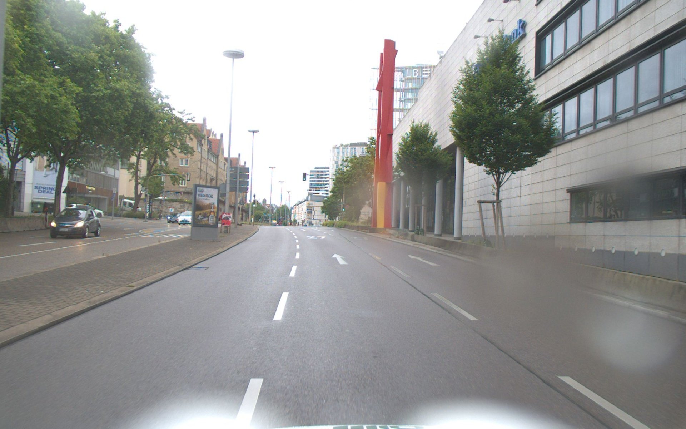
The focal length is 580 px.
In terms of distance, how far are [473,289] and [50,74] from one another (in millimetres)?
34618

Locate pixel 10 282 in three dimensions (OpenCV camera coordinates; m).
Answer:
(-6.06, 1.22, 10.33)

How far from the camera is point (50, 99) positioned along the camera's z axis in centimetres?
3299

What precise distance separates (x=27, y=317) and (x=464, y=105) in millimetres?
17339

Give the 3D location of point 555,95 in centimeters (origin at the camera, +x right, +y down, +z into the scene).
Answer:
(980, -518, 2729)

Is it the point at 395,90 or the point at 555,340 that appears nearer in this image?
the point at 555,340

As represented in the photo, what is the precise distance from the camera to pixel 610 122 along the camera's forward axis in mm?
23152

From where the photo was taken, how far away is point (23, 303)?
8.60 metres

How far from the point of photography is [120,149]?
5599 cm

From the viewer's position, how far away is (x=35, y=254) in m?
19.0

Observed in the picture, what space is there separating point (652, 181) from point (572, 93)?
787cm

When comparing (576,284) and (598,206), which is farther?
(598,206)

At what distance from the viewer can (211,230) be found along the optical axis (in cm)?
2847

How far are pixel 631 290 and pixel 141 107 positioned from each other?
41.9m

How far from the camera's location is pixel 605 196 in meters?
26.9

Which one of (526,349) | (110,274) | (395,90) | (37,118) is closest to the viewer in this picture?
(526,349)

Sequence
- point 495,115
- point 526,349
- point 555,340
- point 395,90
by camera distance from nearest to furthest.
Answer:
1. point 526,349
2. point 555,340
3. point 495,115
4. point 395,90

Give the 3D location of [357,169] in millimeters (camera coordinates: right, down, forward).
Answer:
(947, -4423, 64727)

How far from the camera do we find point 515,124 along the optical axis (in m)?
22.9

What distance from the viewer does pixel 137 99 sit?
4472 centimetres

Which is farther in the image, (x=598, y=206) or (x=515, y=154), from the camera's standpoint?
(x=598, y=206)

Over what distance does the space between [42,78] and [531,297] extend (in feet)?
111

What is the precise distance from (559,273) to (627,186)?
319 inches
